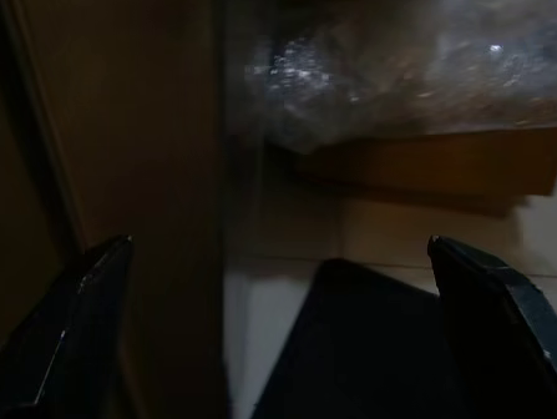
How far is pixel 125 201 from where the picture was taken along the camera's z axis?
0.18m

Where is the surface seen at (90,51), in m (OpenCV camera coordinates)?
(-0.053, -0.044, 0.135)

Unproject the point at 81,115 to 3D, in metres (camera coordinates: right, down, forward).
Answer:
(-0.062, -0.029, 0.151)

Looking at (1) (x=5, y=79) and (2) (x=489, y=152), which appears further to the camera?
(2) (x=489, y=152)

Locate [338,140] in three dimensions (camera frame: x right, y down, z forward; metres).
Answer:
(0.101, -0.118, 0.860)

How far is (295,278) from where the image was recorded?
3.211 feet

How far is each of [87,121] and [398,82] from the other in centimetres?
72.2

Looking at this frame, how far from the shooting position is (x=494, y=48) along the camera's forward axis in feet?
2.73

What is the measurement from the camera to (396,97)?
0.81 meters

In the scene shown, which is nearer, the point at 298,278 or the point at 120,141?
the point at 120,141

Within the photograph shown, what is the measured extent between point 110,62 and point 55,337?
0.298 feet

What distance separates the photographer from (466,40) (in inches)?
32.31

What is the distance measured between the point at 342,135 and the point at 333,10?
0.678ft

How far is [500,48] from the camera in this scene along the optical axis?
2.737ft

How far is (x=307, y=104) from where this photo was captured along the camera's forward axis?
79.6cm

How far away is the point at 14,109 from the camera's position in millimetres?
149

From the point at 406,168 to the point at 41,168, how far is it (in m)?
0.83

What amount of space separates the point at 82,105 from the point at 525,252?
1116 mm

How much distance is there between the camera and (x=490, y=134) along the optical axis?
885mm

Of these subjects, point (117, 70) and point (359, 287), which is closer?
point (117, 70)

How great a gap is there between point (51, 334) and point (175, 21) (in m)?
0.09
